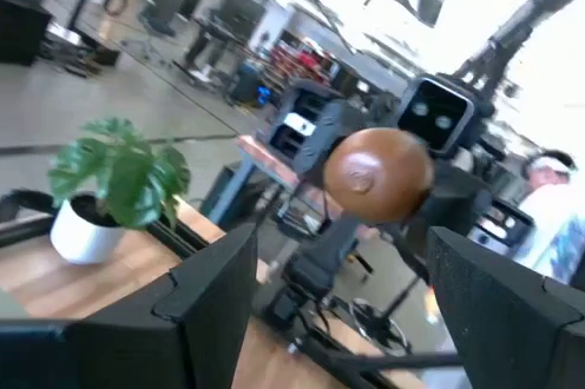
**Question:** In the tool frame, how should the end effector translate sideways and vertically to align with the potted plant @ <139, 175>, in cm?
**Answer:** left 22.4 centimetres; down 10.5 centimetres

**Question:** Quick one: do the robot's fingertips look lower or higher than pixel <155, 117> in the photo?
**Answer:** lower

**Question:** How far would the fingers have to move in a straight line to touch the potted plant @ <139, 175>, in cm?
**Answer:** 44.0 centimetres

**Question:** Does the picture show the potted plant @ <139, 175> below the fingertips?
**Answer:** no

